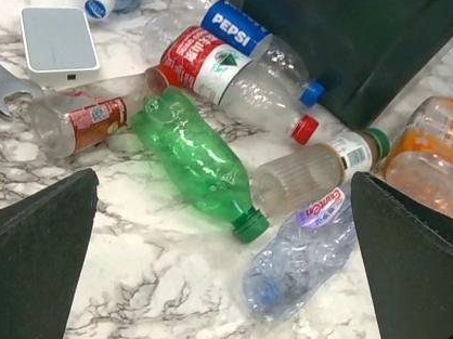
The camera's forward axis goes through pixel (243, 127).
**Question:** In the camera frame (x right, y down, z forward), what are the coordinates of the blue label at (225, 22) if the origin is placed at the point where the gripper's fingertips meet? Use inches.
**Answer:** (-0.6, -5.8, 14.4)

